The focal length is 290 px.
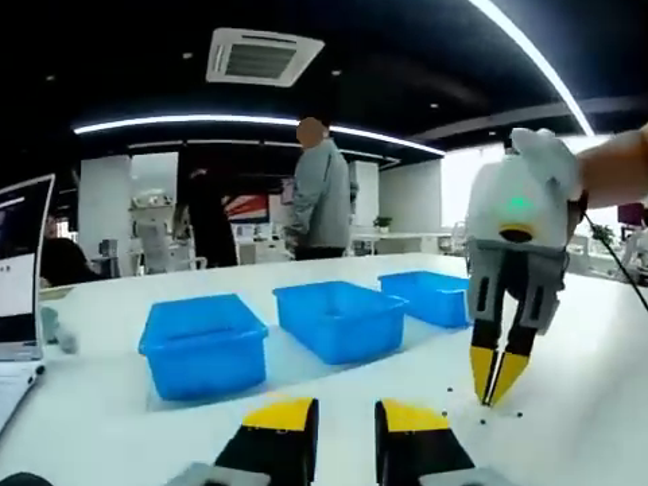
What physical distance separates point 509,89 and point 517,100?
362 mm

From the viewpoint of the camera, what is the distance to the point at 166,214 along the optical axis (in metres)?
3.493

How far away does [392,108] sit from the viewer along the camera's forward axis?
11.861 ft

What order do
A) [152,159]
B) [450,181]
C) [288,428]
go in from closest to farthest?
[288,428]
[152,159]
[450,181]

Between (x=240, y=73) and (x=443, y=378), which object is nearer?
(x=443, y=378)

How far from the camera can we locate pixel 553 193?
0.134 metres

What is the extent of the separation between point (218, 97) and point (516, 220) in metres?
3.645

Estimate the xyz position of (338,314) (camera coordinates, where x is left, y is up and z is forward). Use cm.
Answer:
(-2.4, -11.6, 45.2)

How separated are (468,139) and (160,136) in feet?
17.421

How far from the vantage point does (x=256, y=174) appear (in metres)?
5.159

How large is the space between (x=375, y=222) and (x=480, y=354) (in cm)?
462.2

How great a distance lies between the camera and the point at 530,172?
0.142 metres

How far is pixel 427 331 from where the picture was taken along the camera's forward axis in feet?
1.188

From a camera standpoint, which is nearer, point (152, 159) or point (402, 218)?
point (152, 159)

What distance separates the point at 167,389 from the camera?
0.657ft

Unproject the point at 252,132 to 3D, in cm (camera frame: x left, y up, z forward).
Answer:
(122.2, 190.2, 449.0)

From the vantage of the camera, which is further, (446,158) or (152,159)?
(446,158)

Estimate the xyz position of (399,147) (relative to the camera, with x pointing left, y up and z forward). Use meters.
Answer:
(-1.393, 1.828, 5.016)

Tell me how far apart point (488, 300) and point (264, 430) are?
19.3 cm

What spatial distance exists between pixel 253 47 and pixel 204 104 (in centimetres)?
144.3

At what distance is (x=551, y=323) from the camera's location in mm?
332

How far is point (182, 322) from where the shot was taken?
13.57 inches

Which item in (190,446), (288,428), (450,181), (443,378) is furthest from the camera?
(450,181)
